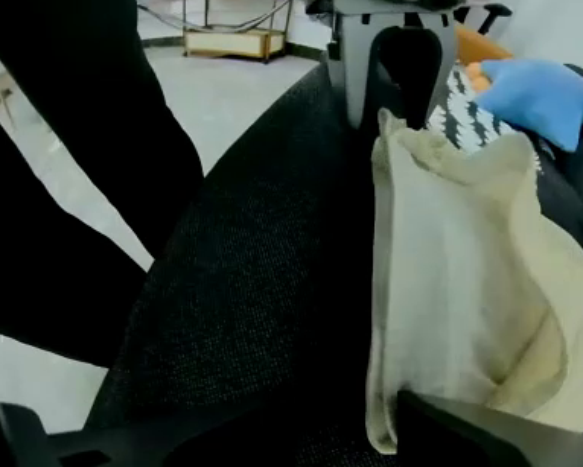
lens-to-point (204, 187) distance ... 18 cm
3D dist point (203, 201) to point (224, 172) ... 3 cm
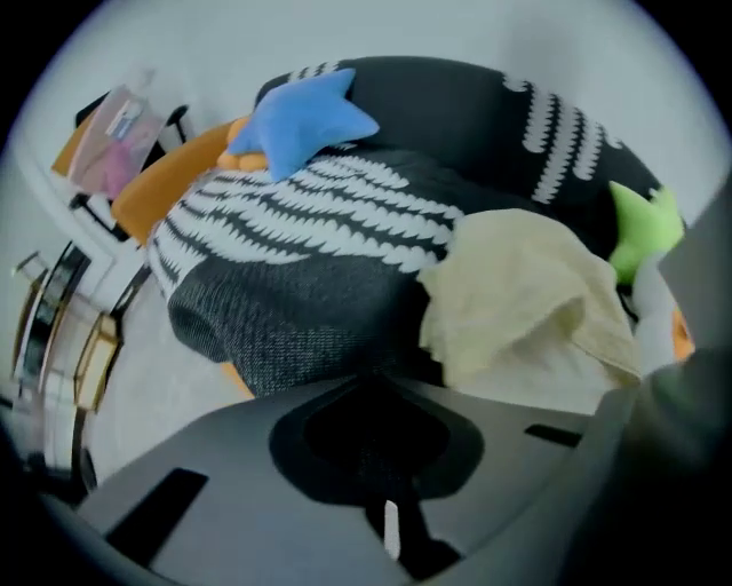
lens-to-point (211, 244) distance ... 18 cm
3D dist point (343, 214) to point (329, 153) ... 28 cm
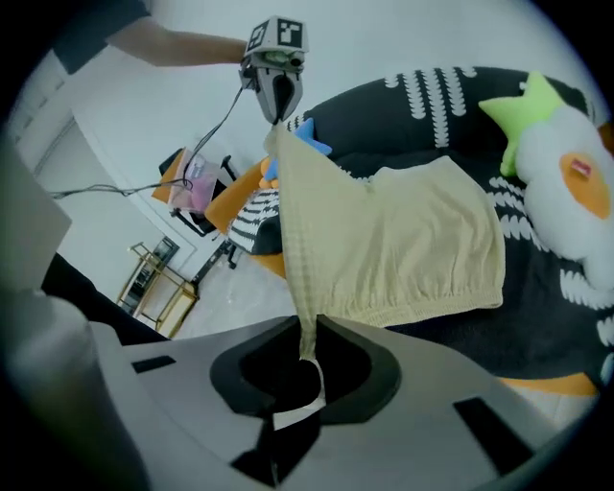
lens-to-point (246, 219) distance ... 65 cm
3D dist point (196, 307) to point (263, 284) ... 94 cm
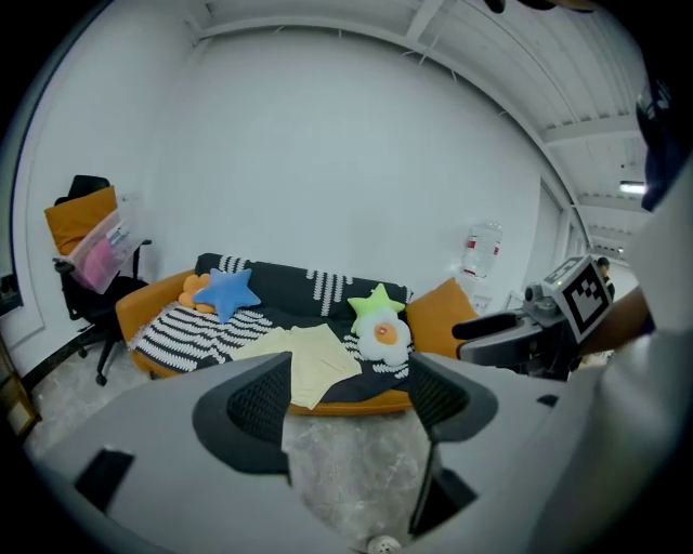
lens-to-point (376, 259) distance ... 109 cm
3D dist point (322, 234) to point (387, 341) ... 72 cm
